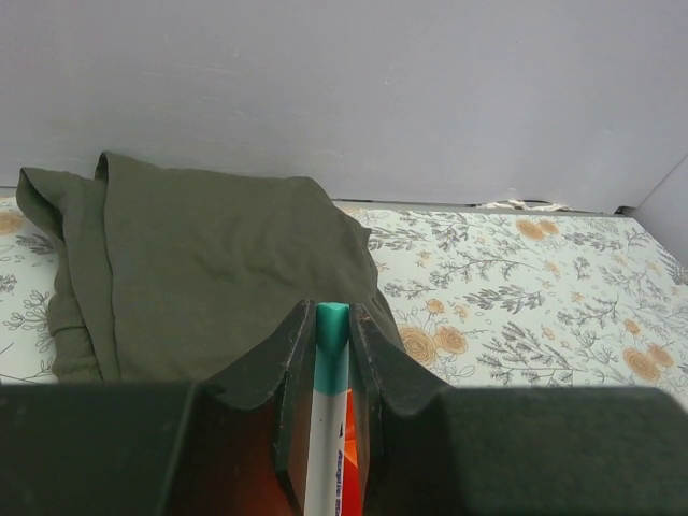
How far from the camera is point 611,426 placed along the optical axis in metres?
0.032

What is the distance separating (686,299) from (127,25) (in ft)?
2.314

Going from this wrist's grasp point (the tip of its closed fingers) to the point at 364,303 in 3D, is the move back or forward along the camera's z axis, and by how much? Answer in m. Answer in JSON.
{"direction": "forward", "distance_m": 0.173}

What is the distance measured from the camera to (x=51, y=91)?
0.339 m

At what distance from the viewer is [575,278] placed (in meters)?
0.511

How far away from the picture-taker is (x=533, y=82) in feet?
1.564

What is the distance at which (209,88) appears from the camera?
0.377 metres

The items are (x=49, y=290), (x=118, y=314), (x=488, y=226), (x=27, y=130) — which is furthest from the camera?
(x=488, y=226)

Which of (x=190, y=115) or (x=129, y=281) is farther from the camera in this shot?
(x=190, y=115)

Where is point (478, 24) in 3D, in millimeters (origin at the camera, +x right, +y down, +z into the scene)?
(139, -231, 406)

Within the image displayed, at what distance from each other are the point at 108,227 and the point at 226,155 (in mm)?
155

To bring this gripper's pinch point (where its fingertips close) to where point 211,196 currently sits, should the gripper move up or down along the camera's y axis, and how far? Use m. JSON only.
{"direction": "up", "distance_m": 0.077}

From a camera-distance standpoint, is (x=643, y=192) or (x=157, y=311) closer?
(x=157, y=311)

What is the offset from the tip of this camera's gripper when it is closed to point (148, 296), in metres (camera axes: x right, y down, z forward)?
(-0.125, 0.005, 0.135)

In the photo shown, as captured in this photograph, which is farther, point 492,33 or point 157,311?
point 492,33

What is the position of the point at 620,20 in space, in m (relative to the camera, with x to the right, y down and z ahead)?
(0.305, -0.258, 0.446)

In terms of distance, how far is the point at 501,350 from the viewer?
393 millimetres

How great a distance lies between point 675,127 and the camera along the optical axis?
0.599 metres

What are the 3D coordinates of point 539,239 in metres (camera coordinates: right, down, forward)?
(0.266, -0.030, 0.548)

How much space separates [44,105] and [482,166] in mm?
480

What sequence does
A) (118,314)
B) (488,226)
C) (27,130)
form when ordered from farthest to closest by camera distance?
(488,226), (27,130), (118,314)

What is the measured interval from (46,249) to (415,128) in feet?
1.241

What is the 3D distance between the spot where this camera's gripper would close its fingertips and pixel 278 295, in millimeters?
180

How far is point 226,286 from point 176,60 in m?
0.198

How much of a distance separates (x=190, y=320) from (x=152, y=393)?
269mm

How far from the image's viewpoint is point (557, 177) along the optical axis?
2.013ft

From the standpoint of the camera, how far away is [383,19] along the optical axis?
37.7 cm
